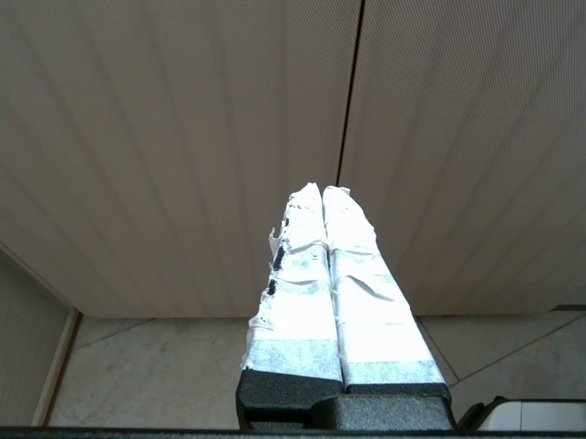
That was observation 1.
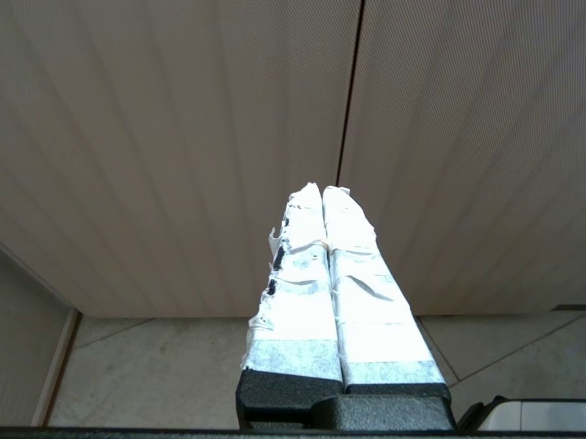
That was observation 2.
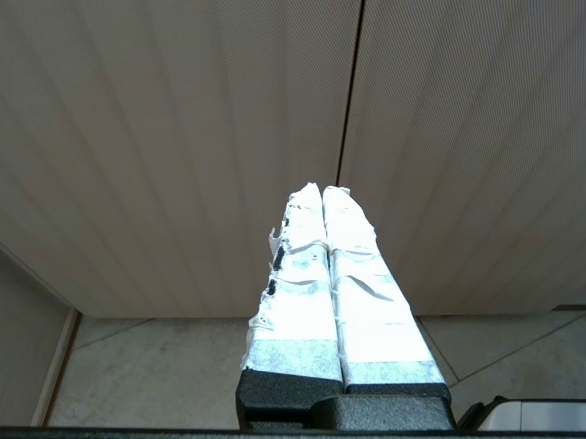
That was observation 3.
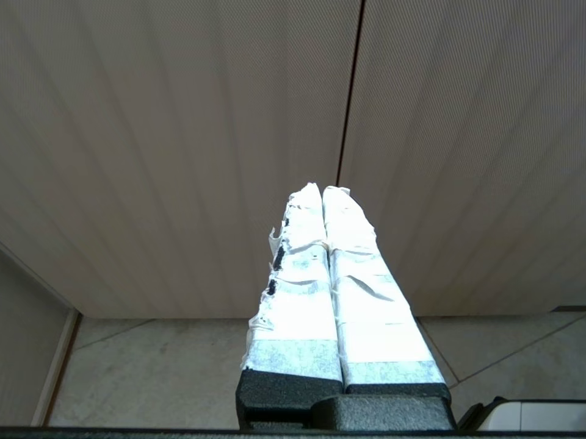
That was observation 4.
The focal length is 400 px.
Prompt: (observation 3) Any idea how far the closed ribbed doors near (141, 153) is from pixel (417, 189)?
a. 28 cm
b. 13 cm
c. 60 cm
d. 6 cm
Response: a

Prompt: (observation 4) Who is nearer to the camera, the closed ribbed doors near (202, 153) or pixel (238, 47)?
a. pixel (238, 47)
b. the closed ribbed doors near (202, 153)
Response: a

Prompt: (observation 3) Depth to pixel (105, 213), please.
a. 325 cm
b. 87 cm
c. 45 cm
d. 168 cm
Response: c

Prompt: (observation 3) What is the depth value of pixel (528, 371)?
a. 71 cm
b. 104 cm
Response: a

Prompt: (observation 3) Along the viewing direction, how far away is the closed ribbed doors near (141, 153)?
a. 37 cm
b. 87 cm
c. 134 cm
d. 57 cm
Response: a

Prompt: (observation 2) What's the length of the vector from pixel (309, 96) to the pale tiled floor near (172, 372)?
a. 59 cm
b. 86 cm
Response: a

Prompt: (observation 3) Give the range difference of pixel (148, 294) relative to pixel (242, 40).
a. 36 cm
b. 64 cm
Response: a

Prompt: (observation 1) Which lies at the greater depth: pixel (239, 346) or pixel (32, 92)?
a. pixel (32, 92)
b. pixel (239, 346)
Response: b

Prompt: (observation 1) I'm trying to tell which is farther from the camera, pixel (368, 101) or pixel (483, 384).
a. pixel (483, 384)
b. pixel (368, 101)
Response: a

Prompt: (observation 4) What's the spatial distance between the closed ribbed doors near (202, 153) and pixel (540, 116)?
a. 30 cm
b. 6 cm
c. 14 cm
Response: a

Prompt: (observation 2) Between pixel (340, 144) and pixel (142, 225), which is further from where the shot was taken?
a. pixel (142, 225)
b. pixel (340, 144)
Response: a

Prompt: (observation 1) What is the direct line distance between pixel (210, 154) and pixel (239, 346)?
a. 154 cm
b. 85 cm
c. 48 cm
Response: c

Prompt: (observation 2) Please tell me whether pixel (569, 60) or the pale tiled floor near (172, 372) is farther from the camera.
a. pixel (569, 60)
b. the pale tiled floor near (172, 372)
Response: b

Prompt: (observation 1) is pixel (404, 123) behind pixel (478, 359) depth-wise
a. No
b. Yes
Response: a

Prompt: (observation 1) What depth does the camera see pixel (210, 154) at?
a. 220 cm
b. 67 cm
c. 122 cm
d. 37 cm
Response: d

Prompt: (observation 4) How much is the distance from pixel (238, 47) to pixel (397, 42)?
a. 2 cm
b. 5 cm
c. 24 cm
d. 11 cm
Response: d

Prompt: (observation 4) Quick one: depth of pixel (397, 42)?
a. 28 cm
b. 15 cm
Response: a

